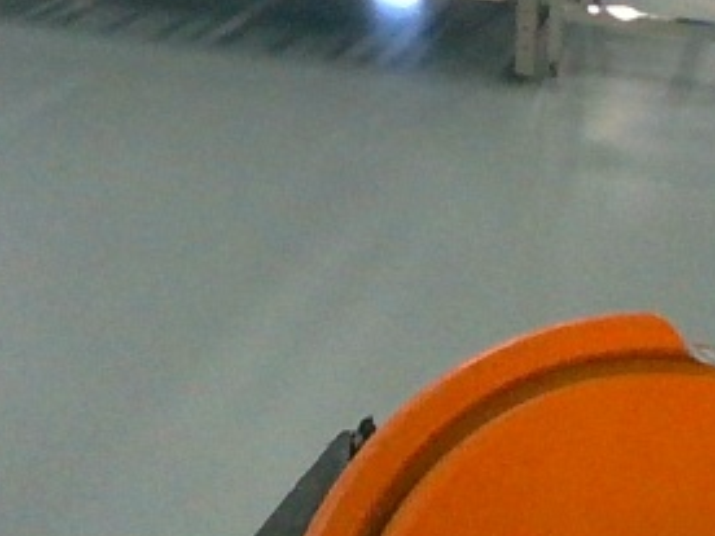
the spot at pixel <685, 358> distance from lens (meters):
0.07
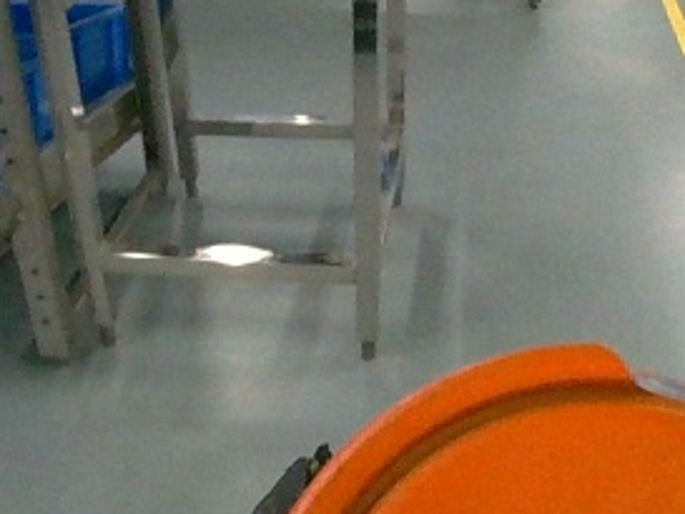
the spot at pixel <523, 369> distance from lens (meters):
0.07
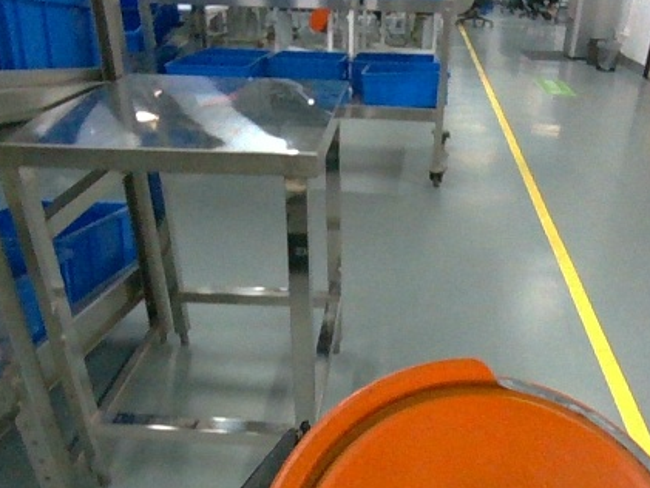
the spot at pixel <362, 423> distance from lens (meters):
0.07
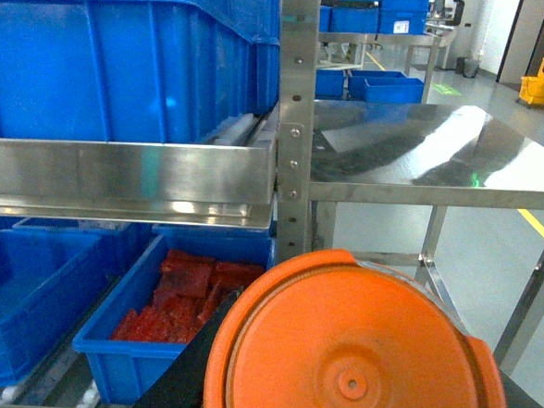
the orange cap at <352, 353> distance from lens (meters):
0.06
